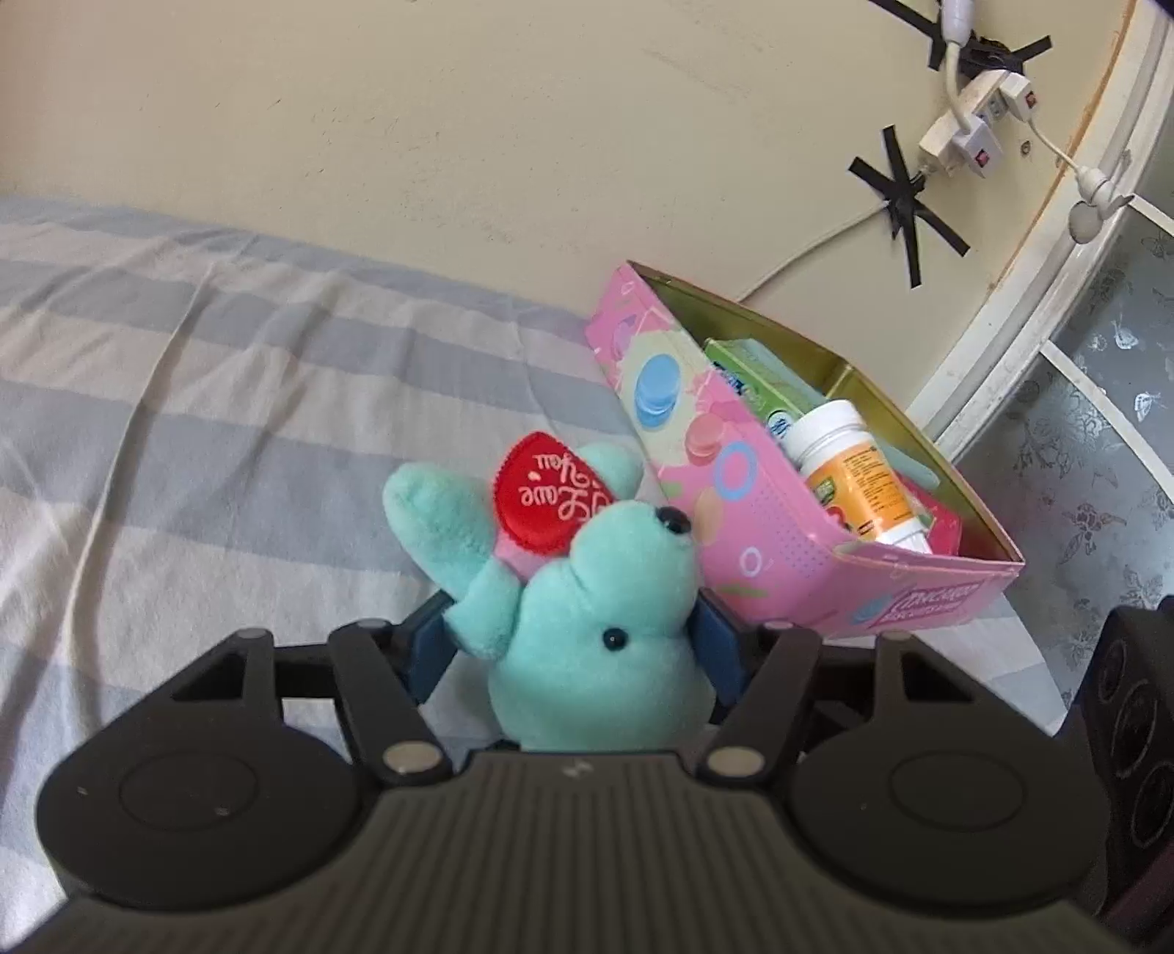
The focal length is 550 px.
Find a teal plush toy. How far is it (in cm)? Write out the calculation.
Position in the image: (588, 650)
Edge pixels: (449, 627), (696, 569)
Size in pixels = sqrt((696 - 449)^2 + (627 - 569)^2) = 254 px
Actual size ≈ 6.2 cm
Depth = focal length * actual size / size in pixels = 550 * 6.2 / 254 = 13.4 cm
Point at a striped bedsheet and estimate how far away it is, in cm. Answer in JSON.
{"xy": [213, 398], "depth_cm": 20.4}
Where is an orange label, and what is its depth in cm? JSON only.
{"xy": [858, 488], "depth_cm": 26.0}
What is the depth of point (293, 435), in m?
0.213
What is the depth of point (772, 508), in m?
0.229
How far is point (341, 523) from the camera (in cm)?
19.2
